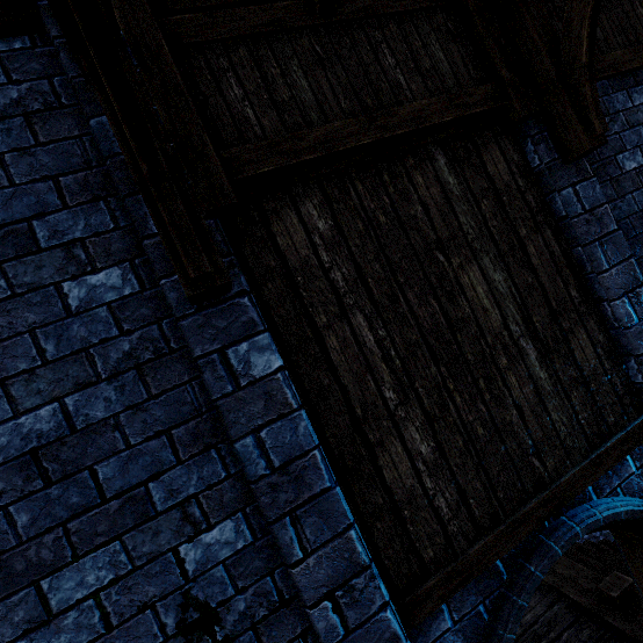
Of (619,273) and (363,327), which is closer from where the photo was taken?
(363,327)

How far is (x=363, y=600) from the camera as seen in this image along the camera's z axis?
2.05m

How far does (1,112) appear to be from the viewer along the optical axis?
2077 millimetres

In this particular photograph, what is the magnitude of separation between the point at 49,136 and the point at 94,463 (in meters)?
1.77

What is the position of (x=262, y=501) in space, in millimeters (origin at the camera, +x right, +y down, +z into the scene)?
(-311, 972, 2013)

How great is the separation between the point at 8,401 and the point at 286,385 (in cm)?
134

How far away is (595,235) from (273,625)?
3.50 m

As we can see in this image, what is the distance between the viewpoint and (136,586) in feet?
6.18

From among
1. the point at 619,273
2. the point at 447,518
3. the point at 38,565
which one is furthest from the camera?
the point at 619,273

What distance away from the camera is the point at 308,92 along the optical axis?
8.19ft

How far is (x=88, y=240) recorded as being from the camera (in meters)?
2.08

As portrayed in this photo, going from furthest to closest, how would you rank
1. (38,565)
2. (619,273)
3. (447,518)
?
(619,273)
(447,518)
(38,565)

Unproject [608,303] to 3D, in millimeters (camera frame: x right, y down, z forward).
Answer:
(2310, -144, 2874)

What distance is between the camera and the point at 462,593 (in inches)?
92.8

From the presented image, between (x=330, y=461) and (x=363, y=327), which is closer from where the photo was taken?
(x=330, y=461)

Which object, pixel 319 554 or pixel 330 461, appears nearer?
pixel 319 554

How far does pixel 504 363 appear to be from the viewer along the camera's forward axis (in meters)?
2.66

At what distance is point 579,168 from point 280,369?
2.92 metres

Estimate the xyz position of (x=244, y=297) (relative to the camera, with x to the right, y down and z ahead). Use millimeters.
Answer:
(-438, -136, 2157)

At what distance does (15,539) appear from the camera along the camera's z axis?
181 centimetres

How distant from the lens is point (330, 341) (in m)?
2.38

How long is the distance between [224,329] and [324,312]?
25.2 inches

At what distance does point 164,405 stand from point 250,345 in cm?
55
